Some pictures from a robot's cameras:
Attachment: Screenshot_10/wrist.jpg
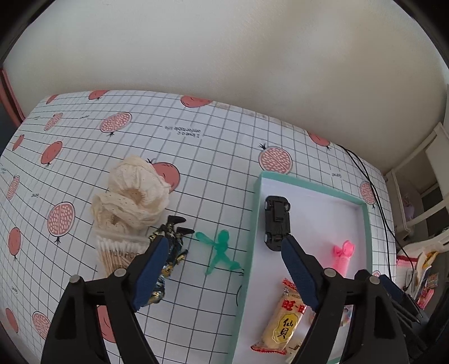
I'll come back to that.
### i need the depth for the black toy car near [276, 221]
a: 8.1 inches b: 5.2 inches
a

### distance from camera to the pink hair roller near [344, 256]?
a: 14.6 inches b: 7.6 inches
b

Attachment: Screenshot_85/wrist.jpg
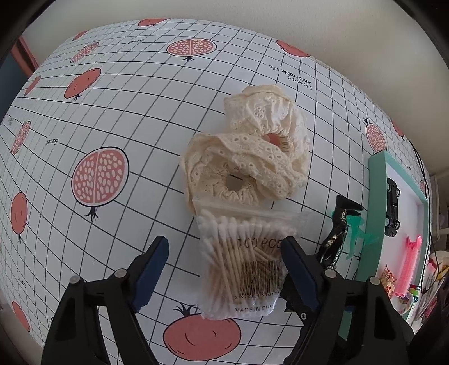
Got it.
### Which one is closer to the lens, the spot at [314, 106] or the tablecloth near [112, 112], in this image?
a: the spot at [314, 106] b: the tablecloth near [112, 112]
b

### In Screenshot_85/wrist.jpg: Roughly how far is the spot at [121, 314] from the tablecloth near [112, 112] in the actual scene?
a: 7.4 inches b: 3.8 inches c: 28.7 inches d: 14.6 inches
a

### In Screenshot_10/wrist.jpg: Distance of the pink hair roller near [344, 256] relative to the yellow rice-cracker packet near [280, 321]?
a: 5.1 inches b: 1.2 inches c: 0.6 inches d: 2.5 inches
a

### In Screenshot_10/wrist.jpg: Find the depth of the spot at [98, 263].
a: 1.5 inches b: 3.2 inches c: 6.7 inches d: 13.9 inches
c

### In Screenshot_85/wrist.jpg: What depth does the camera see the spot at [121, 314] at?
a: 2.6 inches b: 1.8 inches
b

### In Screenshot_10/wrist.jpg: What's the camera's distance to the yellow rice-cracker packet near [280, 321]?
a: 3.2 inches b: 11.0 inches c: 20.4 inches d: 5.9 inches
d

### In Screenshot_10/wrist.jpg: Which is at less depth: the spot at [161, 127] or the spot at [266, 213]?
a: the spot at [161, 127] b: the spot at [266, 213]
b

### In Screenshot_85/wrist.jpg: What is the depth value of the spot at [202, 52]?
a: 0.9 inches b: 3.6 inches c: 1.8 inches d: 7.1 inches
d

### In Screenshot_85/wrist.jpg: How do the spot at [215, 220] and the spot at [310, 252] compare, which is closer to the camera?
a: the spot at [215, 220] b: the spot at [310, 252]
a

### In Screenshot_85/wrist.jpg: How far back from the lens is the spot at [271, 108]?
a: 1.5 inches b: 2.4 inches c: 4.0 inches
c

